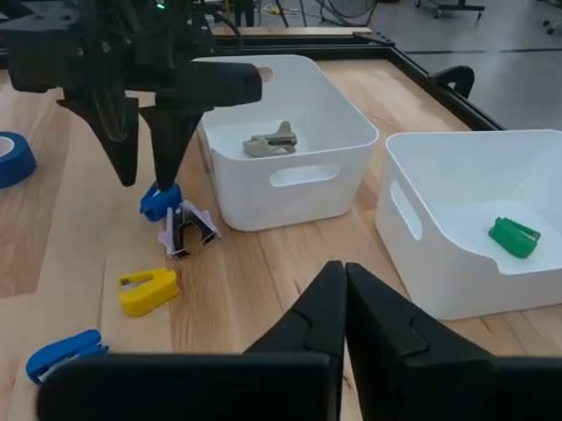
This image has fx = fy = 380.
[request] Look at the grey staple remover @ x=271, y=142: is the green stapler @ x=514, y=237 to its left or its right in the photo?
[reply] Right.
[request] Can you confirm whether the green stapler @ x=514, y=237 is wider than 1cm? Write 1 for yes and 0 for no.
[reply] 1
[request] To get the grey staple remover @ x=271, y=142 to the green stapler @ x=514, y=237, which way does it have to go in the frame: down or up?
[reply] Down.
